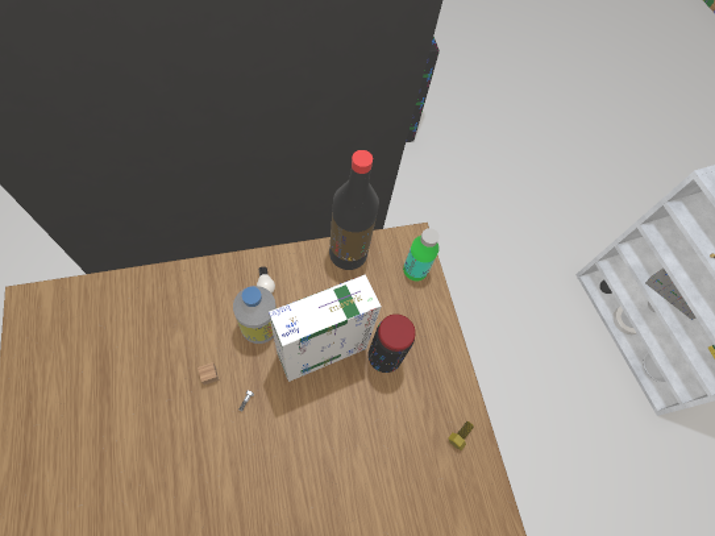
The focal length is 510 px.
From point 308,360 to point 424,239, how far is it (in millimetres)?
283

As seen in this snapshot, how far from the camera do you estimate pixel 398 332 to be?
785 mm

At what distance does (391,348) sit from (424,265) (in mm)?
208

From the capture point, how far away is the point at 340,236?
0.88 m

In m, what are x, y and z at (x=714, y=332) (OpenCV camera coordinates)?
(1.033, 0.187, 1.503)

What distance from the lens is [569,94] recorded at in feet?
8.01

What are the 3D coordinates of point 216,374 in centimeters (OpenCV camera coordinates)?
(-24.2, 18.3, 86.1)

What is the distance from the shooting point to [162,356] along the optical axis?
884 mm

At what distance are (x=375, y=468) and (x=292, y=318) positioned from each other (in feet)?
1.03

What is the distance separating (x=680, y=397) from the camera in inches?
66.54

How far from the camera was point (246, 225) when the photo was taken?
131.3cm

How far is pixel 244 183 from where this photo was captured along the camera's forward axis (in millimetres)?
1147

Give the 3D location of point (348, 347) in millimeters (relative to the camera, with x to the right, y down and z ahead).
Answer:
(-16, 133, 850)

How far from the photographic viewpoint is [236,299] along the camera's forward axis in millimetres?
826

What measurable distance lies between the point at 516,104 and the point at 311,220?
1.48 metres

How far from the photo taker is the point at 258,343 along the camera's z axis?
905mm

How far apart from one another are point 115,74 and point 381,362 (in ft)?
2.10

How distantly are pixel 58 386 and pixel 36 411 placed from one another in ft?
0.16
